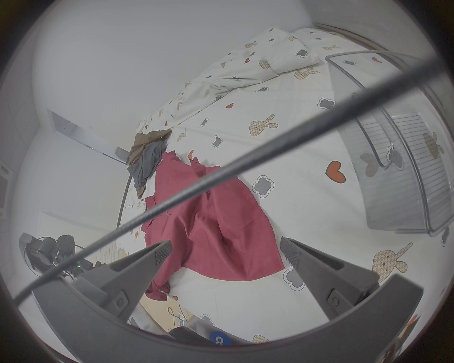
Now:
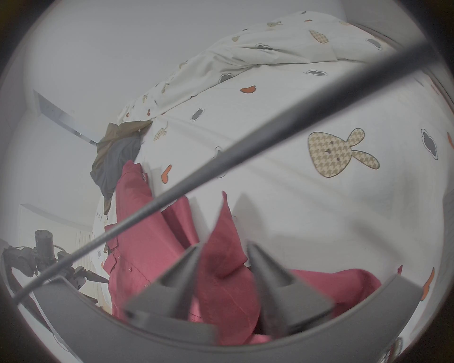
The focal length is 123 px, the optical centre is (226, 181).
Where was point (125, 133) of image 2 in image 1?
[153, 139]
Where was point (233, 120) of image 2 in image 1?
[222, 123]
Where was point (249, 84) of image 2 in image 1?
[230, 102]
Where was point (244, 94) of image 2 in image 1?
[227, 108]
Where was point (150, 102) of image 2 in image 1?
[166, 116]
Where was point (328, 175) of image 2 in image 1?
[255, 135]
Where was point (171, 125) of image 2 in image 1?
[188, 130]
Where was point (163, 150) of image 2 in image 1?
[186, 144]
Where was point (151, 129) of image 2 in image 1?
[172, 134]
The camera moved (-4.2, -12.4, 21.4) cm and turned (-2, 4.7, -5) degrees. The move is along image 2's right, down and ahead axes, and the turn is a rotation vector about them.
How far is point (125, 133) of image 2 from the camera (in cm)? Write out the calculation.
Match in image 1: (153, 139)
Lens distortion: too large to triangulate
Depth ≈ 43.3 cm
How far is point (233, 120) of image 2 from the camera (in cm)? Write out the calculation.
Match in image 1: (222, 123)
Lens distortion: too large to triangulate
Depth ≈ 20.2 cm
